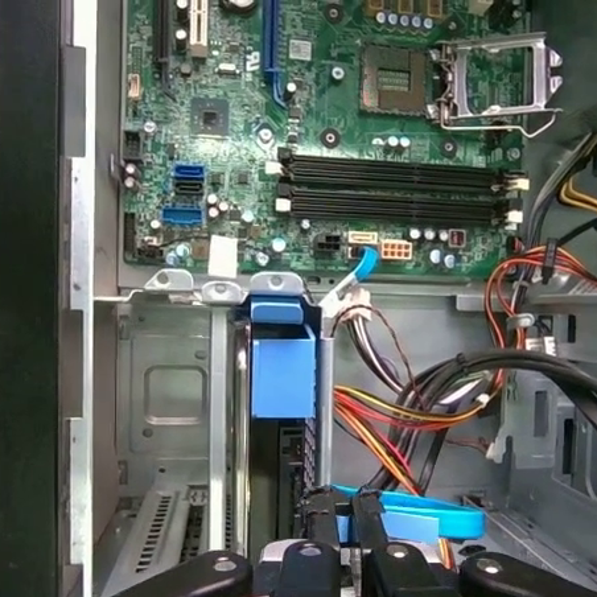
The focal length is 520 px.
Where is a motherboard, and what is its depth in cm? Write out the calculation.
Location: (285, 141)
Endpoints: (122, 132), (522, 140)
Span in pixels = sqrt((522 - 122)^2 + (140 - 132)^2) = 400 px
True span ≈ 24.4 cm
Depth = focal length * true span / span in pixels = 520 * 24.4 / 400 = 31.7 cm
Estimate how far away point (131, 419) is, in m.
0.318
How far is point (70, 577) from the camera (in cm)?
15.5
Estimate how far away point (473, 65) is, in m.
0.325
